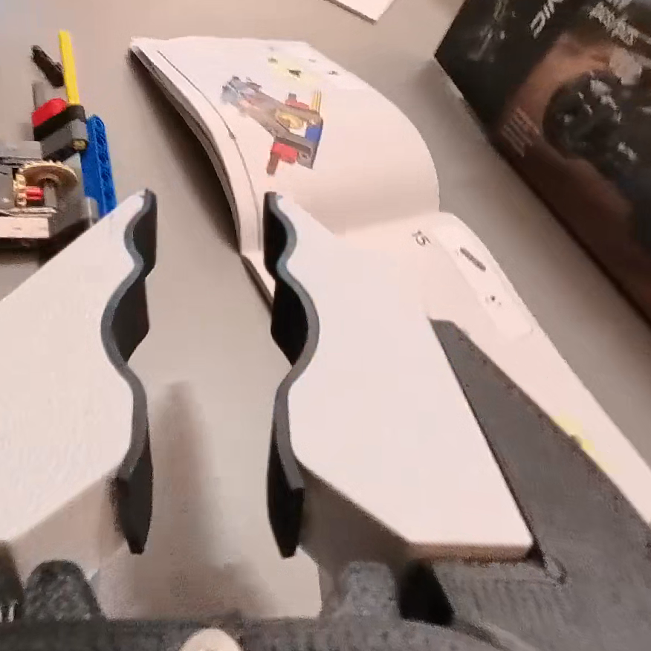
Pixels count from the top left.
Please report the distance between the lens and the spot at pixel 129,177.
I'd estimate 22.1cm.

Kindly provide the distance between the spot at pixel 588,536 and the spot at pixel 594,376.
Just about 20.1cm.

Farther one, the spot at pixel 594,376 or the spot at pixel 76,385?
The spot at pixel 594,376 is further away.

